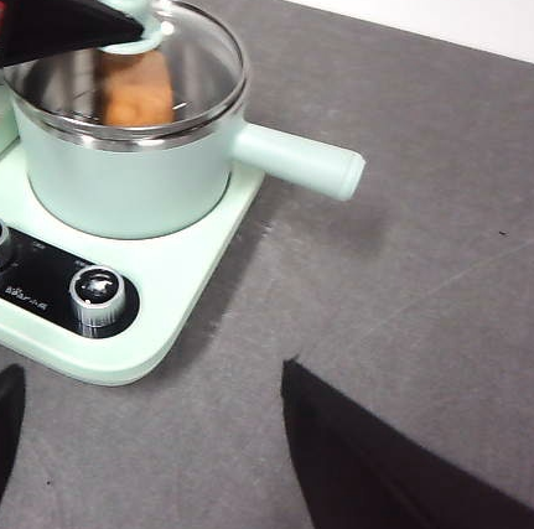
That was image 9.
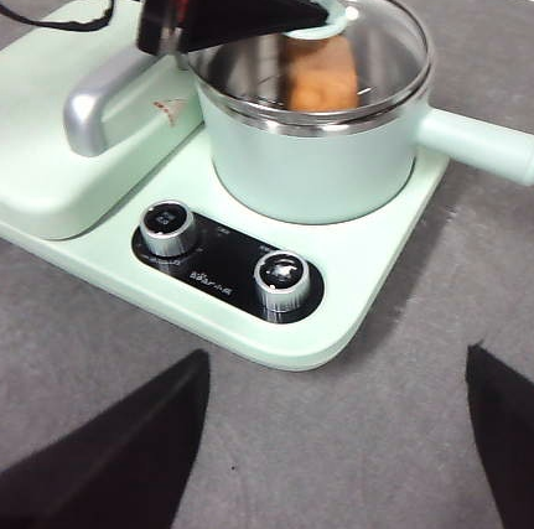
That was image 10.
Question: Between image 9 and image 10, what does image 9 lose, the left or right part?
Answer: left

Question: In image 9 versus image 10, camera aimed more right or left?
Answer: right

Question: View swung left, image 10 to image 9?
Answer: no

